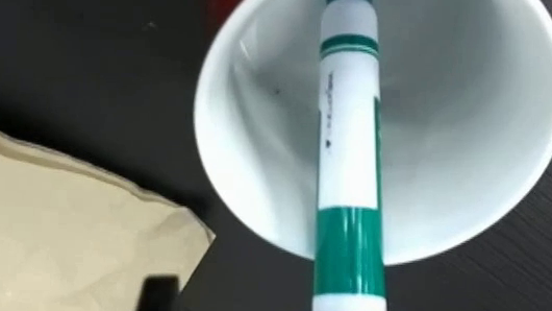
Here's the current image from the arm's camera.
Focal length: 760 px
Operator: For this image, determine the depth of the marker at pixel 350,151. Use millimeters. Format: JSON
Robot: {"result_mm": 204}
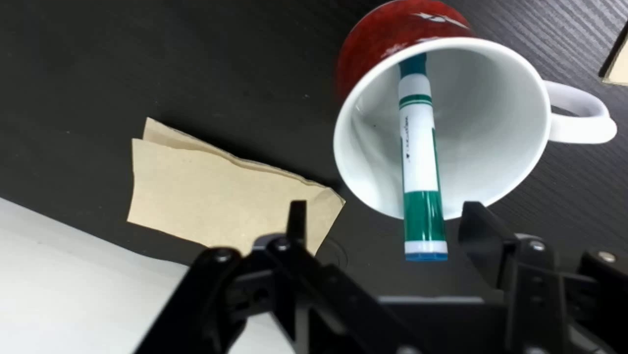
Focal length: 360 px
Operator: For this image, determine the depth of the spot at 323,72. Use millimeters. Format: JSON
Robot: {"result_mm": 238}
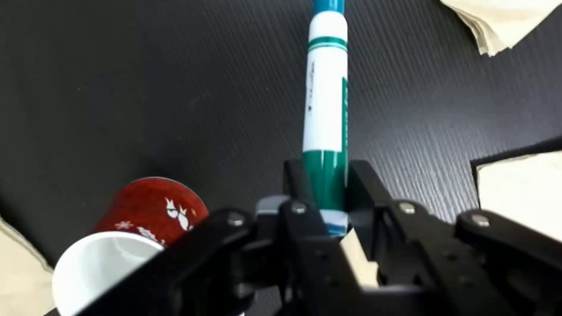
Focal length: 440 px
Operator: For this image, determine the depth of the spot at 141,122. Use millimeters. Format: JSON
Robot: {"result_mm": 336}
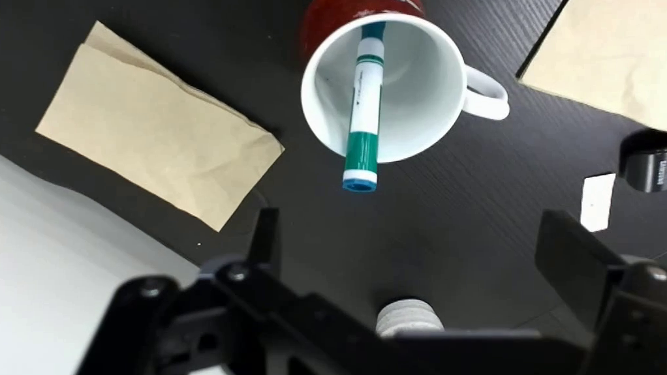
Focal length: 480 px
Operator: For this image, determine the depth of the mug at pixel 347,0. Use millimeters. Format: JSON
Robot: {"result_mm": 275}
